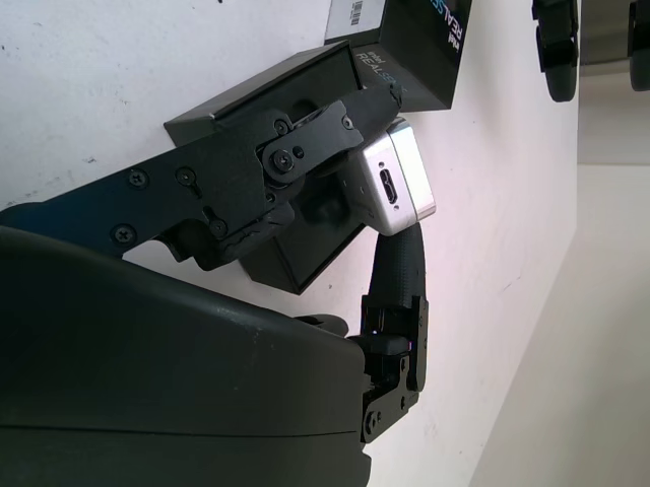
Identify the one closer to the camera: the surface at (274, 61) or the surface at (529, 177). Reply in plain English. The surface at (274, 61) is closest.
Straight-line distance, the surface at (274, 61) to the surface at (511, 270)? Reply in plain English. Straight line: 0.438 m.
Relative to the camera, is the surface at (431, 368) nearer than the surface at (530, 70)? yes
